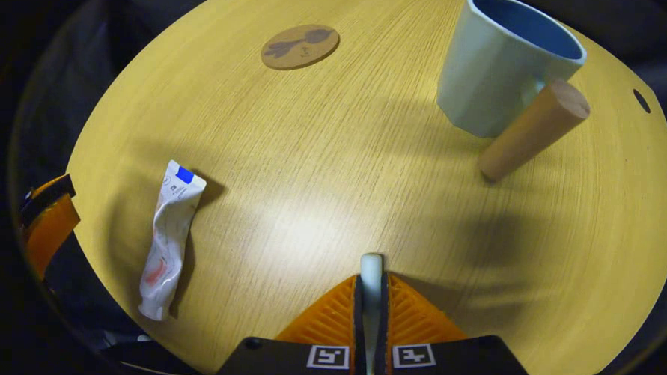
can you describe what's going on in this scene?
a light wood table has a crumpled white tube on the left, a flat round brown coaster towards the back, and a pale blue mug with a wooden cylinder by it on the right. a gripper with orange fingers reaches in from the bottom of the view.
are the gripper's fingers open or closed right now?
the orange fingers are closed around a slim, pale object.
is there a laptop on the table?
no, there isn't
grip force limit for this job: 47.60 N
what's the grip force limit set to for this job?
47.60 N
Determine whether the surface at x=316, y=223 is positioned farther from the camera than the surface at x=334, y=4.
No.
